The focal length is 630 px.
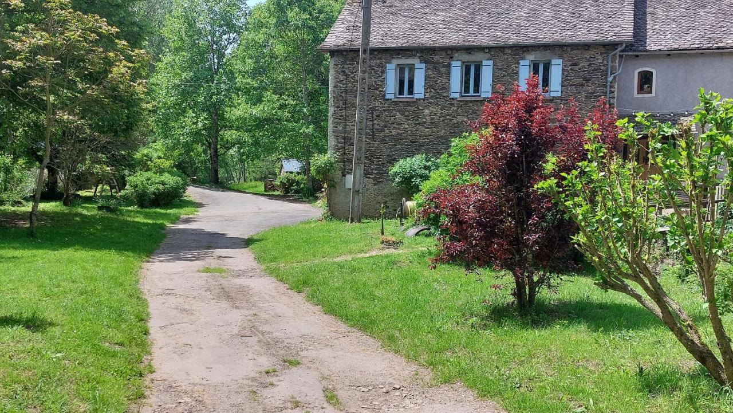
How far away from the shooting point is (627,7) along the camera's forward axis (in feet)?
77.3

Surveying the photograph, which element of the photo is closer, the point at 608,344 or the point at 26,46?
the point at 608,344

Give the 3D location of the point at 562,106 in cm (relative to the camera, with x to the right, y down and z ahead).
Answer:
(286, -147, 924)

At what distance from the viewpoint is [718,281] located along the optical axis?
7062 mm

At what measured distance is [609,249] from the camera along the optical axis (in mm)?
5805

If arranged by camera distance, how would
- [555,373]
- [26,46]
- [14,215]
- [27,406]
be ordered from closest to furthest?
1. [27,406]
2. [555,373]
3. [26,46]
4. [14,215]

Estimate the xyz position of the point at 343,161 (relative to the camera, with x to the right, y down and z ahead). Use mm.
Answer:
(-918, -1790, 25016)

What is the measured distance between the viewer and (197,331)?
8.55 metres

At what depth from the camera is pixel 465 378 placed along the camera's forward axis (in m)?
6.50

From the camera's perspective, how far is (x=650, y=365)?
6461 millimetres

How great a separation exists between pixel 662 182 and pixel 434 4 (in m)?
22.5

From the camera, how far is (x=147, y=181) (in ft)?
100

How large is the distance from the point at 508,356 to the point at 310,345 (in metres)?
2.49

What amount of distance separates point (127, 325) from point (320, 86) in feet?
108

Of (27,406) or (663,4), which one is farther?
(663,4)

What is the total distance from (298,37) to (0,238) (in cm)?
2500

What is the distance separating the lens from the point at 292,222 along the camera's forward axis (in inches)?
984

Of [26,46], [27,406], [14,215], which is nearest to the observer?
[27,406]

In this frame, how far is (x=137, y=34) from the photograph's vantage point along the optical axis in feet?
77.6

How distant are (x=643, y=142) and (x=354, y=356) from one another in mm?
17444

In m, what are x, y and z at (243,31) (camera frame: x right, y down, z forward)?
(-9.17, -13.03, 47.00)

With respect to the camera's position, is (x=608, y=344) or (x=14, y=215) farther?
(x=14, y=215)

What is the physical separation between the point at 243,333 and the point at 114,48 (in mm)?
15712
